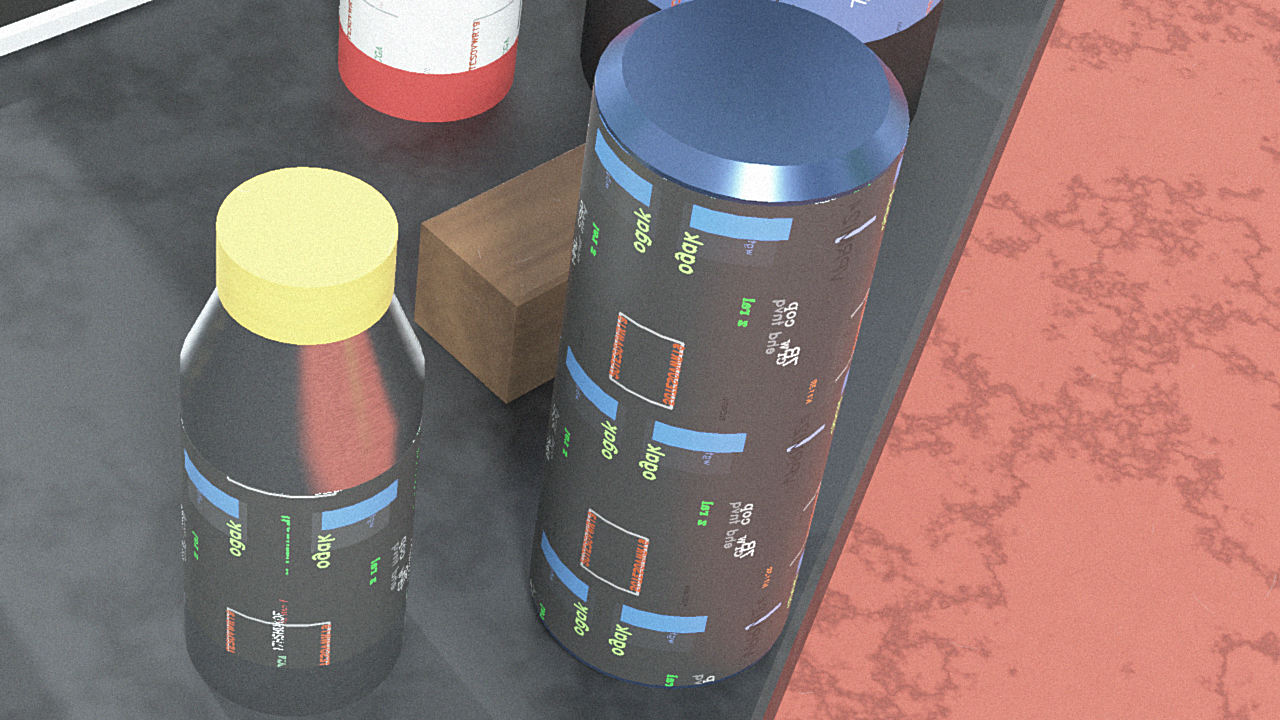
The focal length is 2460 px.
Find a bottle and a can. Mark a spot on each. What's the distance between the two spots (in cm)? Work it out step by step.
Bottle: at (299, 448), depth ≈ 41.7 cm
Can: at (708, 331), depth ≈ 41.1 cm
Offset across the image ≈ 7.2 cm
Depth offset = 41.7 − 41.1 = 0.6 cm
Distance = √(offset across the image² + depth offset²) = √(7.2² + 0.6²) = 7.2 cm
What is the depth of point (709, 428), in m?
0.43
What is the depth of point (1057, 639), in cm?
152.3
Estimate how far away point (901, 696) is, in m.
1.48
